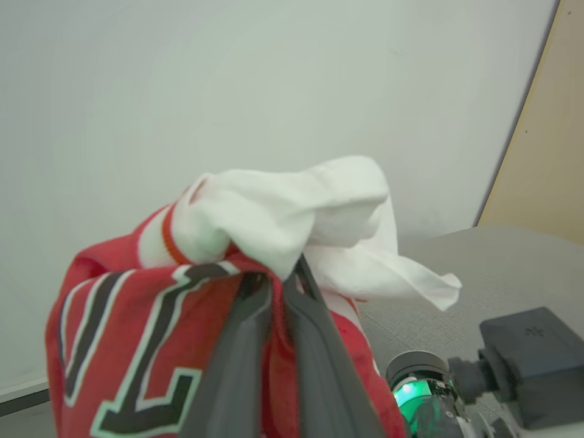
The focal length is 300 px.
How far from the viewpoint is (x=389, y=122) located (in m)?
0.94

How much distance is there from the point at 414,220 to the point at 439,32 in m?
0.65

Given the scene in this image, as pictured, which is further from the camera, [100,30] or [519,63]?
[519,63]

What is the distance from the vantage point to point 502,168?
57.15 inches

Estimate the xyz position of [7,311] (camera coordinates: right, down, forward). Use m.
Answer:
(-0.520, 0.168, 0.477)

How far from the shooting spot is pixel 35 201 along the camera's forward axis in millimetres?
461

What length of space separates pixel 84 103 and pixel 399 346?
2.175 ft

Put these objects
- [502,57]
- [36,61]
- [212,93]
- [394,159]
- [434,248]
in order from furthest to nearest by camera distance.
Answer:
[502,57] → [394,159] → [434,248] → [212,93] → [36,61]

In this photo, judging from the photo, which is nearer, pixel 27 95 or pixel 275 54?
pixel 27 95

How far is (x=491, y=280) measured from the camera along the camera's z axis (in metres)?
0.66

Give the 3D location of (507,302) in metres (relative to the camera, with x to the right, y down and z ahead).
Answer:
(0.419, 0.163, 0.583)

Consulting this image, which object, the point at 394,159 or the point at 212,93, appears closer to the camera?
the point at 212,93

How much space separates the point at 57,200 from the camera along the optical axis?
481 mm

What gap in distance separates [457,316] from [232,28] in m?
0.69

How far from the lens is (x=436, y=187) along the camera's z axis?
123.4 centimetres

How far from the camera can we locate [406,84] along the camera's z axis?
0.93 metres

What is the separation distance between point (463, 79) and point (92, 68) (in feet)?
3.83

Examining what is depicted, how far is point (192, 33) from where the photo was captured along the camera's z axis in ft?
1.76

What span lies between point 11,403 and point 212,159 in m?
0.66

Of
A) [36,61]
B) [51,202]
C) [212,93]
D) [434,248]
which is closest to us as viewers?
[36,61]

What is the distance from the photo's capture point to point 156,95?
0.53 meters

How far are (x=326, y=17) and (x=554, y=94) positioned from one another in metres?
1.18

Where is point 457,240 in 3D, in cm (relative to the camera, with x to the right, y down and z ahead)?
(48.2, 6.4, 88.4)
